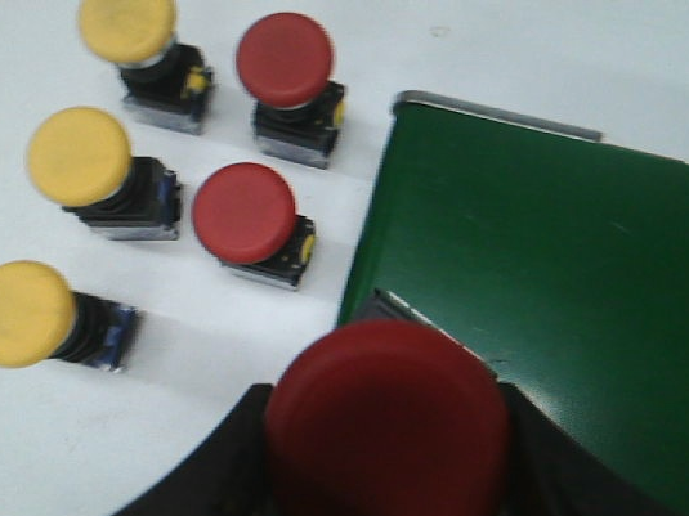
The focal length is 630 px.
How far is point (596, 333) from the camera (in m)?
0.227
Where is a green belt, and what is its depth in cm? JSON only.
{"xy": [582, 296], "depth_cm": 22.9}
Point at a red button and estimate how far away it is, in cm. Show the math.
Pixel: (388, 444)
Edge pixels: (268, 449), (506, 449)
Size in pixels = 506 - 268 = 238 px
Actual size ≈ 3.7 cm
Depth = focal length * actual size / size in pixels = 630 * 3.7 / 238 = 9.8 cm
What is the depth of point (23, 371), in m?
0.293
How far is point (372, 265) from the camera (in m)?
0.232
